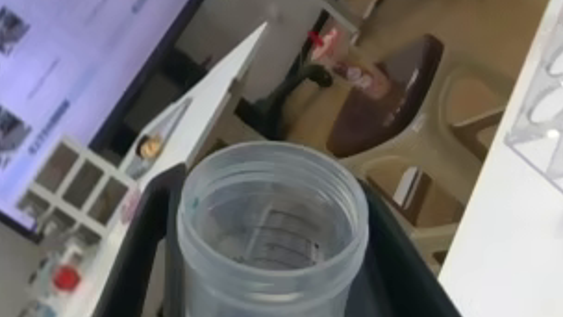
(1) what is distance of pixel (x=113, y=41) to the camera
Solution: ~297.4cm.
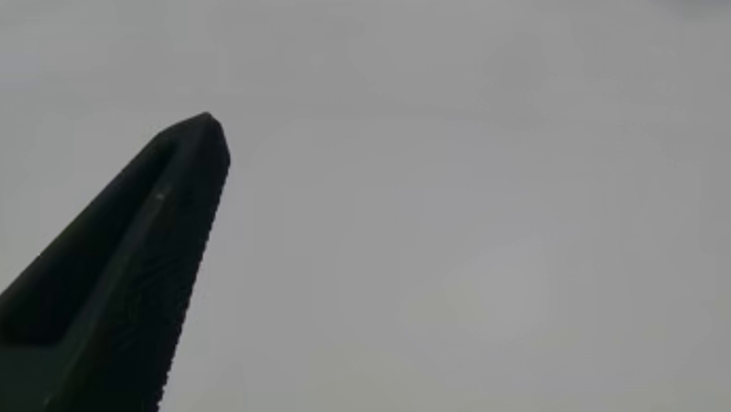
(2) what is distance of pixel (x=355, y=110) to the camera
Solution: ~34.4cm.
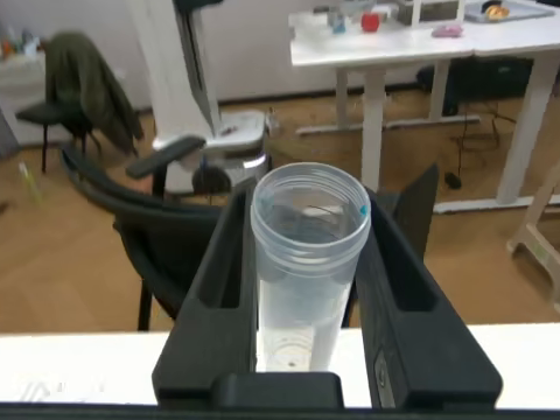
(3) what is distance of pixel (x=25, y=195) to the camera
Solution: ~215.1cm.
